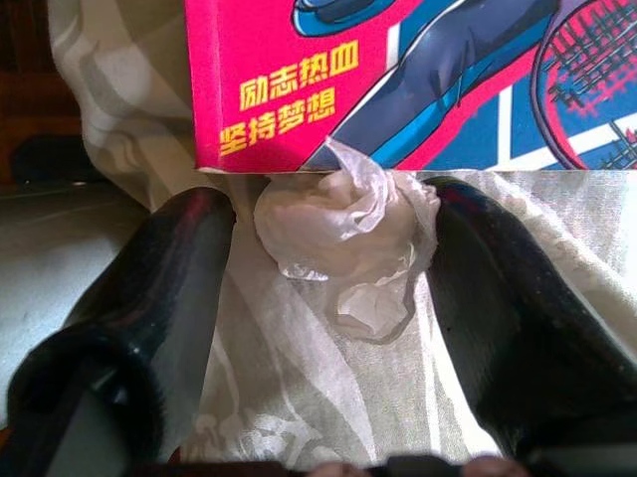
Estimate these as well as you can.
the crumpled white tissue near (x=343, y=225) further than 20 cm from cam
no

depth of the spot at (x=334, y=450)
about 12.4 cm

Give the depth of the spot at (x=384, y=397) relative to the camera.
about 11.9 cm

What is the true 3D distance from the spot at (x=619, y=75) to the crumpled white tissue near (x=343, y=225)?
about 6.9 cm

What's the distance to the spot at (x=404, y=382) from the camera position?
about 11.8 cm

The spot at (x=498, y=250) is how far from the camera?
about 6.6 cm

